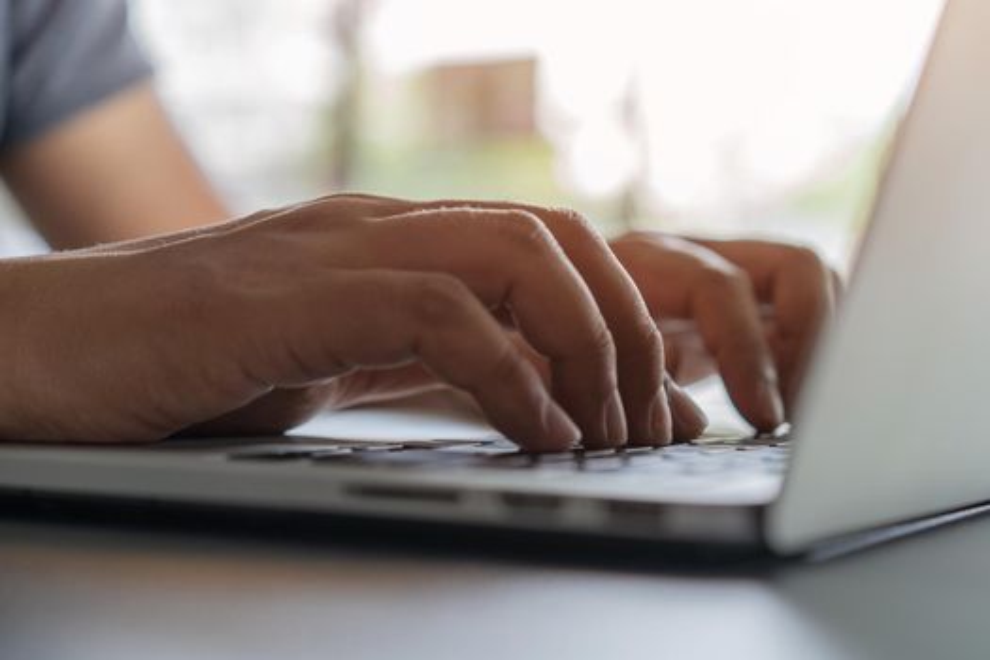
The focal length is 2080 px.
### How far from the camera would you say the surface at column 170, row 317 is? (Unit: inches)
approximately 19.3 in

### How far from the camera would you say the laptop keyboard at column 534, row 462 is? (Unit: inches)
approximately 17.7 in

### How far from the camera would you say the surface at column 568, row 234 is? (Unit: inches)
approximately 21.0 in

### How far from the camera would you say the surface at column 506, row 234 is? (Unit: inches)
approximately 19.3 in

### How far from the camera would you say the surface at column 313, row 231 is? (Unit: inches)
approximately 19.9 in

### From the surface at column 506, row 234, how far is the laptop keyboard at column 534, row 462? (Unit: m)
approximately 0.067 m

